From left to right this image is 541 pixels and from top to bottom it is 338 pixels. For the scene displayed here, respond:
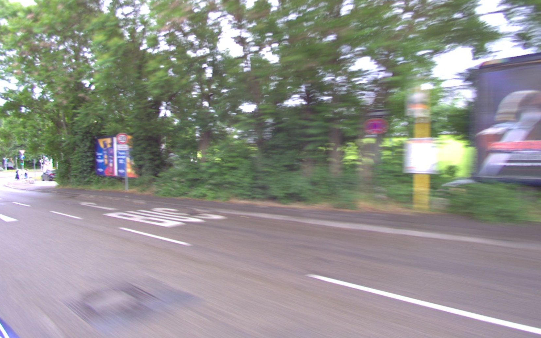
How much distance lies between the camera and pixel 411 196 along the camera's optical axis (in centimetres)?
898

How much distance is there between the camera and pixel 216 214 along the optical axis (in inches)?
424

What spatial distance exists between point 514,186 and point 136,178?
15938 millimetres

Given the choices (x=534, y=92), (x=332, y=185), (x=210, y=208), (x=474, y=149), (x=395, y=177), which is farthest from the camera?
(x=210, y=208)

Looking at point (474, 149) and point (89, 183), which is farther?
point (89, 183)

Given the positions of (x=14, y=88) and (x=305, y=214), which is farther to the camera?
(x=14, y=88)

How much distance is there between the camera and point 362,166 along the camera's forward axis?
983 centimetres

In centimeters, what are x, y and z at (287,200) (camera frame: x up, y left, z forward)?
(-100, -56, 1070)

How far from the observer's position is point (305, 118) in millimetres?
10661

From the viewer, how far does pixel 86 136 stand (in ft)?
77.8

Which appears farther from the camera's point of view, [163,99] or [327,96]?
[163,99]

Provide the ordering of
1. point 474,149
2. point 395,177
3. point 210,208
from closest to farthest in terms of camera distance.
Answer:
point 474,149 → point 395,177 → point 210,208

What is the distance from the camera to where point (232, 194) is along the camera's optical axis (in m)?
12.6

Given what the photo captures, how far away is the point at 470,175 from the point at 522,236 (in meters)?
2.43

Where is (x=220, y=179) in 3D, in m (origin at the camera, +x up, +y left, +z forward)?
(-0.40, 2.00, 13.06)

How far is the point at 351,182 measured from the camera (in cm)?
979

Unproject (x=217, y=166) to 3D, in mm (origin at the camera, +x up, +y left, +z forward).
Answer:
(85, 2075, 12906)

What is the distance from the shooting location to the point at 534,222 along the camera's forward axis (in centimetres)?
680

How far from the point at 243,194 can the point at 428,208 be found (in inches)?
242

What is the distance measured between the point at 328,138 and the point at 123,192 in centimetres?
1333

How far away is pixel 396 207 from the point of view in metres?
8.78

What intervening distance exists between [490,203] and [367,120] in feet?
11.5

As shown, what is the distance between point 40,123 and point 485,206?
2853 centimetres
